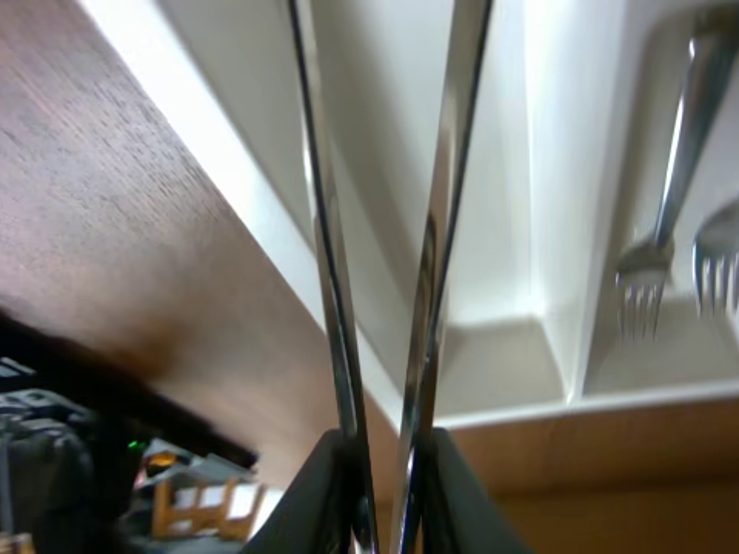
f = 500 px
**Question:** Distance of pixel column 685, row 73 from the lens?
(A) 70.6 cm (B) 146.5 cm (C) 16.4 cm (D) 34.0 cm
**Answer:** C

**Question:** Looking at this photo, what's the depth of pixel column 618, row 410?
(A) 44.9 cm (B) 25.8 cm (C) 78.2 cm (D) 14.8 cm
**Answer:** A

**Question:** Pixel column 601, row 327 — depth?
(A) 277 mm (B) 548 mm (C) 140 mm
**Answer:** A

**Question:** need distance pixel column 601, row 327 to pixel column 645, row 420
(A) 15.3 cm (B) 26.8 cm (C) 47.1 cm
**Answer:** B

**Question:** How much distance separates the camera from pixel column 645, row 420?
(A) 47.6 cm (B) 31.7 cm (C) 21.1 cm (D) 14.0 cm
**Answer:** A

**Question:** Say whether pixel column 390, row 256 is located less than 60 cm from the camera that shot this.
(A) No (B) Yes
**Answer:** B

